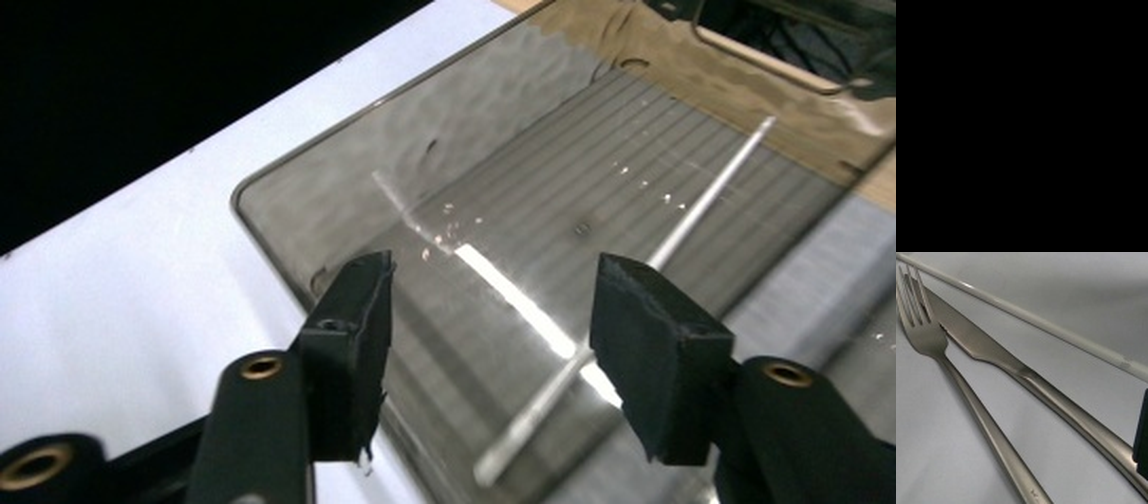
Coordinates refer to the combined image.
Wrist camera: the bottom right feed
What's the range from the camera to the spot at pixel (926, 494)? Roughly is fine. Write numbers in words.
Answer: Fourteen centimetres.
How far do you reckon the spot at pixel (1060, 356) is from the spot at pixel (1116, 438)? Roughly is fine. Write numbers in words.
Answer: Seven centimetres.
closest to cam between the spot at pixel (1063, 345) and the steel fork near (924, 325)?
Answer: The steel fork near (924, 325).
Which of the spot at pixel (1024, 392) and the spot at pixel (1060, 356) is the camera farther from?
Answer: The spot at pixel (1060, 356).
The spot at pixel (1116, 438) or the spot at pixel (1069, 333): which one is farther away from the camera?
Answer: The spot at pixel (1069, 333).
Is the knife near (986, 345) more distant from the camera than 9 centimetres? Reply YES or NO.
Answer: YES.
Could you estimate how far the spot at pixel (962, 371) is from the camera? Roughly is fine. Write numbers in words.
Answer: Nineteen centimetres.
